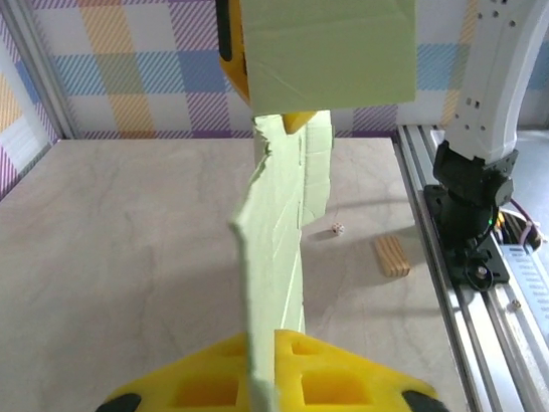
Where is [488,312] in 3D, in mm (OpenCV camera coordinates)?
(254, 126, 473)

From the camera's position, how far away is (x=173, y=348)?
17.71 inches

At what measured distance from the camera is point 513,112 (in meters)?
0.423

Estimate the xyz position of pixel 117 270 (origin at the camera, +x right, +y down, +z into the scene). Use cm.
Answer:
(-22.0, 9.0, 54.5)

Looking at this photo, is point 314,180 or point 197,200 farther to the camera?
point 197,200

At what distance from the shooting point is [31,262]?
1.855ft

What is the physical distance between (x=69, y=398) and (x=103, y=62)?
2.119 ft

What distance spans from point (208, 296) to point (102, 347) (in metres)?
0.136

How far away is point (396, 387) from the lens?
65mm

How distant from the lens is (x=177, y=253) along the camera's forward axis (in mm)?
566

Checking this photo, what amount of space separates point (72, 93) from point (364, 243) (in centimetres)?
70.1

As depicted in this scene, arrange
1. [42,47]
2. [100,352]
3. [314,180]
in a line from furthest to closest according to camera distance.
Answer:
[42,47]
[100,352]
[314,180]

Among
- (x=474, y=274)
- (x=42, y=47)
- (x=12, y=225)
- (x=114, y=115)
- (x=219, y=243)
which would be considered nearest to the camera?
(x=474, y=274)

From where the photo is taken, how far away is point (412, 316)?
1.546ft

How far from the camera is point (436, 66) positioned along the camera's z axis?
0.741 meters

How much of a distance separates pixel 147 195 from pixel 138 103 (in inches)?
10.90

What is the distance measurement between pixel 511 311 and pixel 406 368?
0.507ft

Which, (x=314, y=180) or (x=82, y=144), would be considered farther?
(x=82, y=144)

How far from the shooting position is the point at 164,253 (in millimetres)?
568

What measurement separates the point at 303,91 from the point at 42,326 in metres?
0.508

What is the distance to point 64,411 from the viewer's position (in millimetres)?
399

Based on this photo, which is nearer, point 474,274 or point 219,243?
point 474,274

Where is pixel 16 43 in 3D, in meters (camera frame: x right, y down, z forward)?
(-0.503, -0.317, 0.748)
